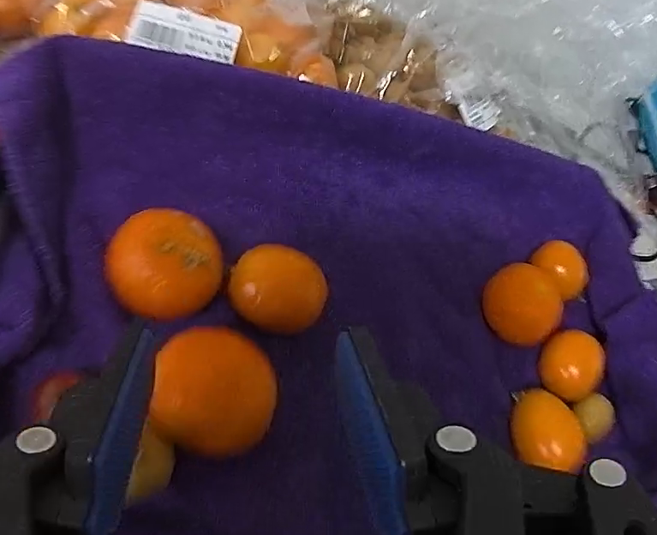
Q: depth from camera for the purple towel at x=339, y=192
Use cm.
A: 25.4 centimetres
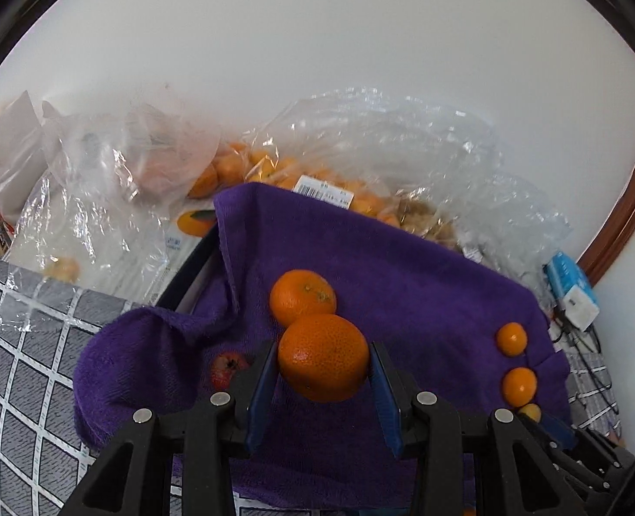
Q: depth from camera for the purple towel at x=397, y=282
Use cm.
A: 22.7 centimetres
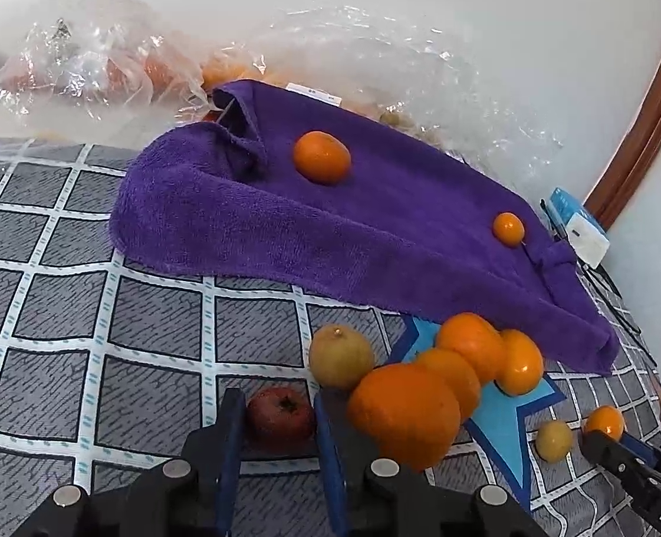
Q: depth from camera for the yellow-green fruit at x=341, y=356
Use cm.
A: 13.0 centimetres
